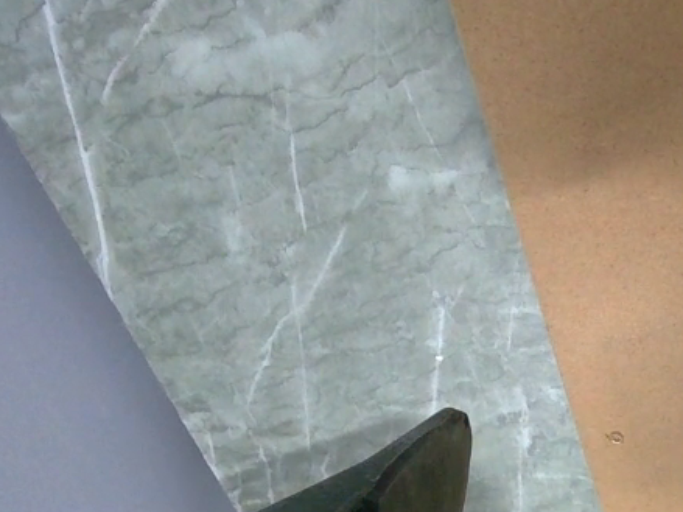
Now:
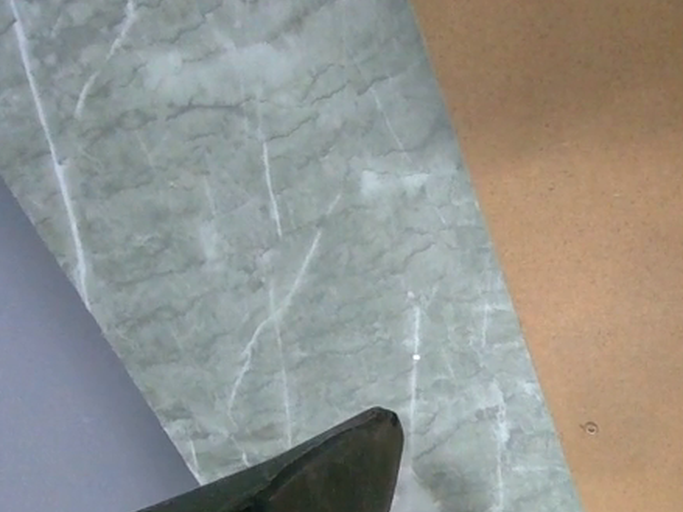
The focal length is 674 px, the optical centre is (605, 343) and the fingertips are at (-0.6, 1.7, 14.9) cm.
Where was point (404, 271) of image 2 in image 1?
[430, 270]
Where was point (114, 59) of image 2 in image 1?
[142, 45]
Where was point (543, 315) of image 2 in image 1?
[572, 320]
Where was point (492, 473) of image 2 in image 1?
[512, 479]
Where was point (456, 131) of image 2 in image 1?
[489, 127]
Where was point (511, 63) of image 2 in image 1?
[548, 57]
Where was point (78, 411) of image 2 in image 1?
[98, 400]
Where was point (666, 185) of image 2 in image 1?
out of view
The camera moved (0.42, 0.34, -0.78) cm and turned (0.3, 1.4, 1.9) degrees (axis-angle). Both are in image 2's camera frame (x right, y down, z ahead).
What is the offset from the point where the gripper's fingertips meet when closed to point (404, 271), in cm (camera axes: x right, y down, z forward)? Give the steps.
Same point in image 1: (430, 270)
Lens distortion: small
Corrected for the turn = (430, 270) rotated by (-0.3, -1.4, -1.9) degrees = (410, 279)
Parallax in y = 279 - 271 = 8 px, too small to triangulate
Depth ≈ 22.6 cm
Right of the camera = (x - centre x) * depth / focal length = (404 - 605) * 22.6 / 674 = -6.7 cm
Down from the camera = (y - centre y) * depth / focal length = (271 - 343) * 22.6 / 674 = -2.4 cm
From the fingertips = (right, down, depth) - fingertips = (-6.7, -2.4, 22.6) - (-0.6, 1.7, 14.9) = (-6.1, -4.1, 7.7) cm
Is that point where the fingertips would close? no
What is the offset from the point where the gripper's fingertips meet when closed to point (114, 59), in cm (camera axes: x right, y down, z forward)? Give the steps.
Same point in image 1: (142, 45)
Lens distortion: small
Corrected for the turn = (142, 45) rotated by (-0.3, -1.4, -1.9) degrees = (109, 60)
Parallax in x = 109 - 114 = -5 px, too small to triangulate
Depth ≈ 20.3 cm
Right of the camera ≈ -15.0 cm
Down from the camera ≈ -8.7 cm
From the fingertips = (right, down, depth) - fingertips = (-15.0, -8.7, 20.3) - (-0.6, 1.7, 14.9) = (-14.4, -10.4, 5.4) cm
Is that point where the fingertips would close? no
